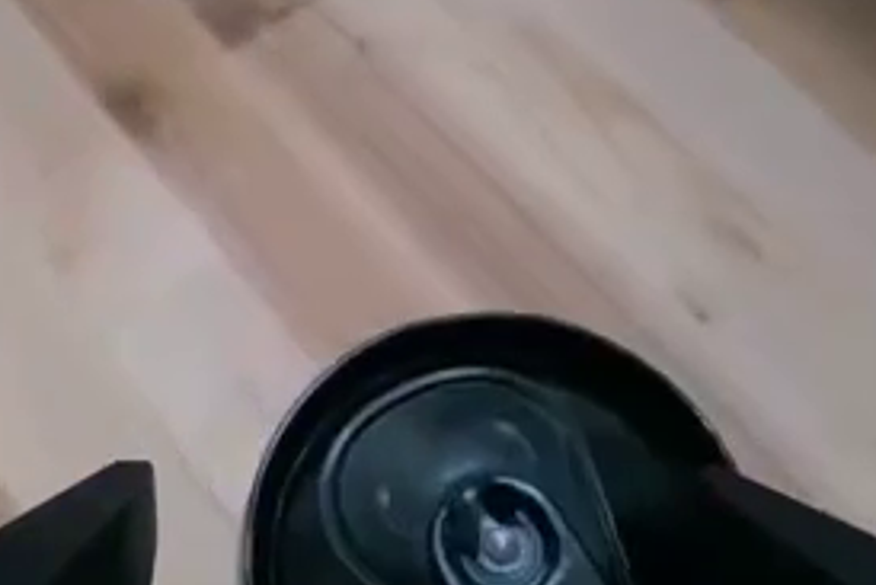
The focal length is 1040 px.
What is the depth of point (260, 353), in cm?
29.0
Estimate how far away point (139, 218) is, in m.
0.309
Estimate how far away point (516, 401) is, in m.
0.111
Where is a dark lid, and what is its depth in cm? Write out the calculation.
Position in the image: (461, 522)
Endpoints: (248, 561), (673, 576)
Size in pixels = sqrt((673 - 248)^2 + (576 - 561)^2) = 425 px
Actual size: about 4.4 cm
Distance from the camera = focal length * actual size / size in pixels = 1040 * 4.4 / 425 = 10.8 cm
